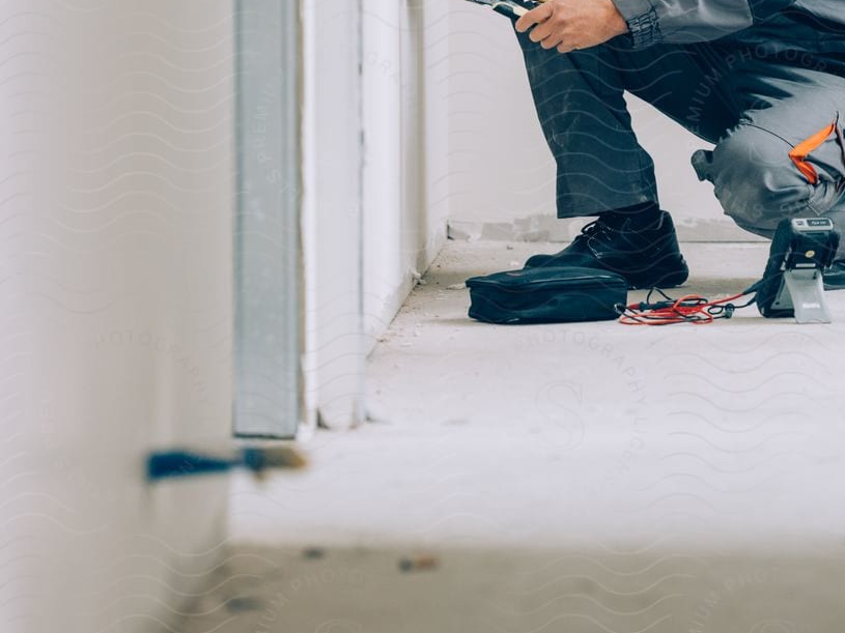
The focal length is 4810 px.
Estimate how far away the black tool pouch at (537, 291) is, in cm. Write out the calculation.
Edge pixels: (469, 297), (627, 293)
True span ≈ 25.1 cm
Span in the image = √((627 − 469)² + (297 − 293)²) = 158 px
Distance from the camera = focal length × true span / span in the image = 4810 × 25.1 / 158 = 764.1 cm
